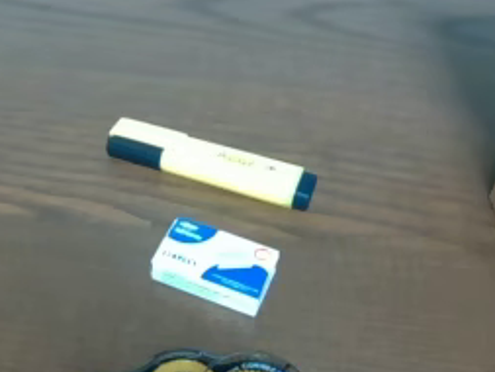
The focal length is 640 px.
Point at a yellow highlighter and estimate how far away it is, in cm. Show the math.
Position in the image: (269, 181)
Endpoints: (111, 134), (312, 192)
Size in the image = √((312 − 111)² + (192 − 134)²) = 209 px
Physical size ≈ 11.4 cm
Depth = focal length × physical size / size in the image = 640 × 11.4 / 209 = 34.9 cm
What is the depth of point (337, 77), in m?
0.44
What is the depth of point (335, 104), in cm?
41.3
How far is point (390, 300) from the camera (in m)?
0.30
